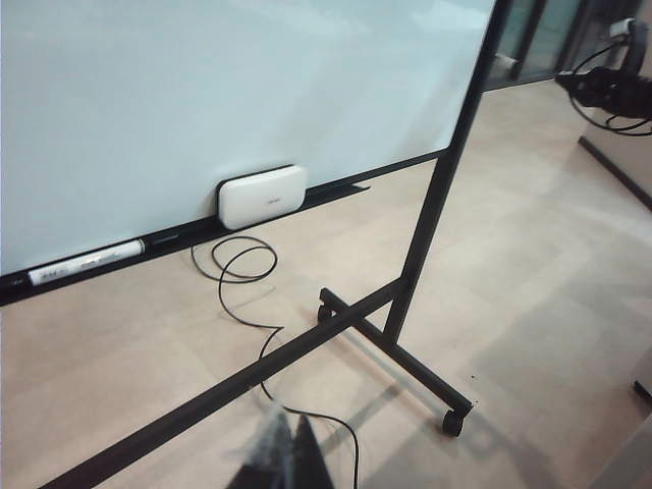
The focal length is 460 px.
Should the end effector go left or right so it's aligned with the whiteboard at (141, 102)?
In this image, the whiteboard at (141, 102) sits on the gripper's left.

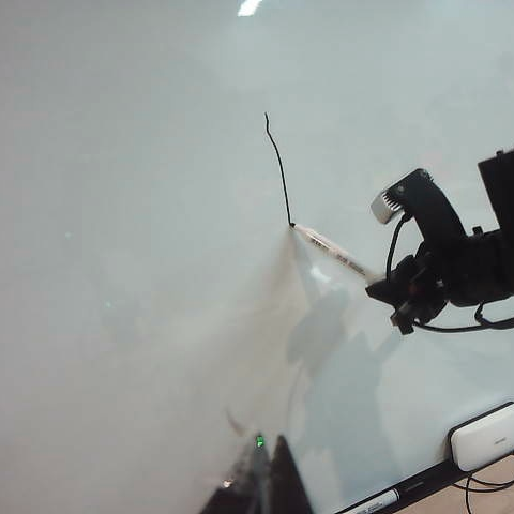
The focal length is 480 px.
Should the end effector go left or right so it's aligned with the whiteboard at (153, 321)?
In this image, the whiteboard at (153, 321) sits on the gripper's left.

